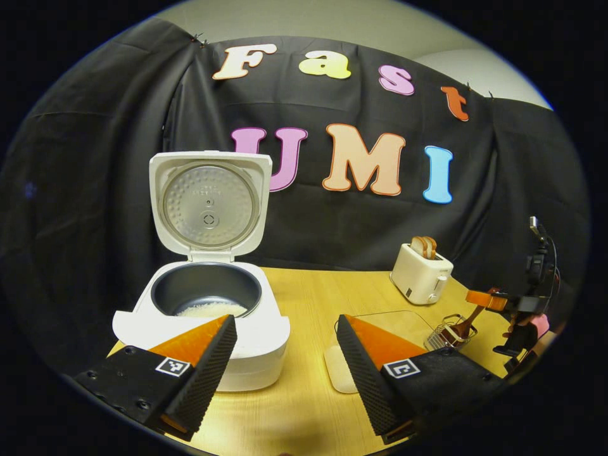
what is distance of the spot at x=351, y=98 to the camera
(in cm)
64.3
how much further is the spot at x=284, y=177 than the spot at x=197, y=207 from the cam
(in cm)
39.0
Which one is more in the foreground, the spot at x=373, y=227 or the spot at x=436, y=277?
spot at x=436, y=277
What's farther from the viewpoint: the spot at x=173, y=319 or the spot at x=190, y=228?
spot at x=190, y=228
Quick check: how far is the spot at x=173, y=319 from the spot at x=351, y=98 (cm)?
92.1
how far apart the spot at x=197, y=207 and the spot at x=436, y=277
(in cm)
64.1
